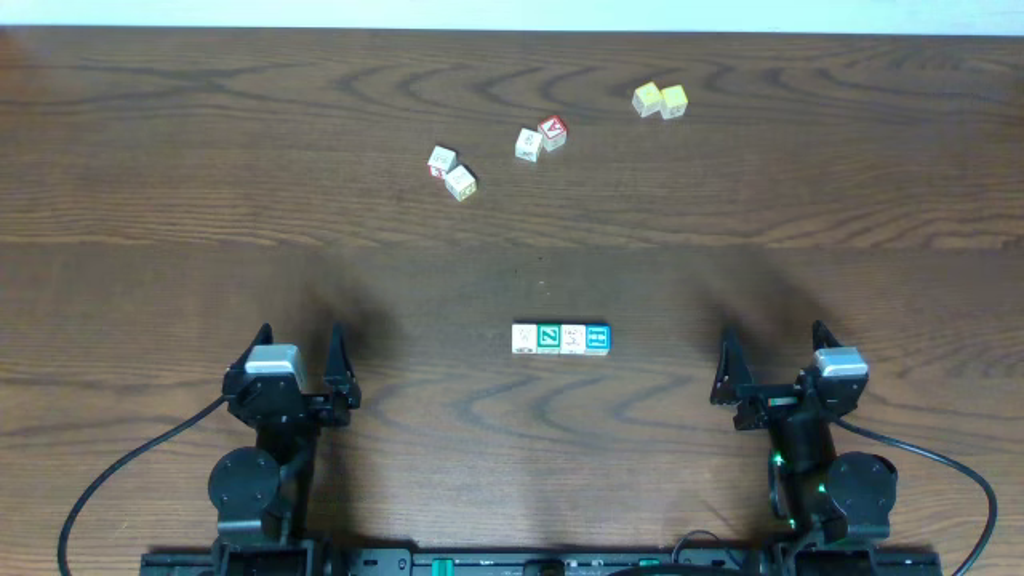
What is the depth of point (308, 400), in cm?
69.1
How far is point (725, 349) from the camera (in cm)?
74.9
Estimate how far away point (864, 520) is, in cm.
58.2
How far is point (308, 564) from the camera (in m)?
0.63
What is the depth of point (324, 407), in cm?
68.2
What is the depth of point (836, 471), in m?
0.60
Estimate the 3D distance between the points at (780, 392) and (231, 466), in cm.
49.4
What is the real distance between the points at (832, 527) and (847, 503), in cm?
3.6
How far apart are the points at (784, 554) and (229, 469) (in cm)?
49.0
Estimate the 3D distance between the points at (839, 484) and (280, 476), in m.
0.46
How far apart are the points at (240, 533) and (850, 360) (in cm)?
57.9
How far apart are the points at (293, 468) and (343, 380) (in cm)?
9.0
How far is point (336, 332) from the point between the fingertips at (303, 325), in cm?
4.3
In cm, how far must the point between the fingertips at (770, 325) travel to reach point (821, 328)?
5.1
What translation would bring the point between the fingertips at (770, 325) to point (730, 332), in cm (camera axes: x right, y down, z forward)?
-4.7, 0.6, -1.9
